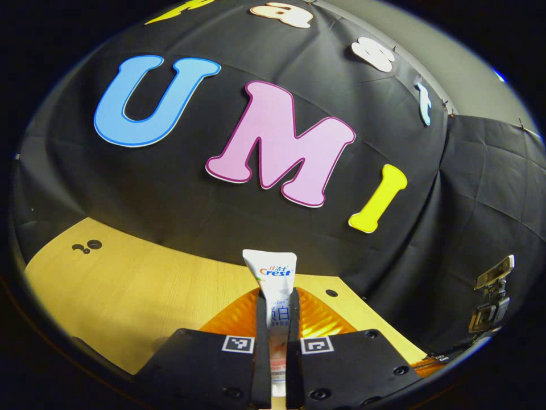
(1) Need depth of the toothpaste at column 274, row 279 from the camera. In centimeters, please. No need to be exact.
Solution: It's about 13cm away.
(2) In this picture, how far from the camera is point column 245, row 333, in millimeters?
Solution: Maybe 70mm.
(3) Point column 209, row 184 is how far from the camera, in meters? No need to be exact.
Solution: 0.45m or so.
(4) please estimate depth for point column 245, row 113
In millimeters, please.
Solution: 406mm or so.
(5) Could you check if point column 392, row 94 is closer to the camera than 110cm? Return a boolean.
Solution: True
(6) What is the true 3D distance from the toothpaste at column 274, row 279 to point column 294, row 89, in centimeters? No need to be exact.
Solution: About 52cm, straight-line.
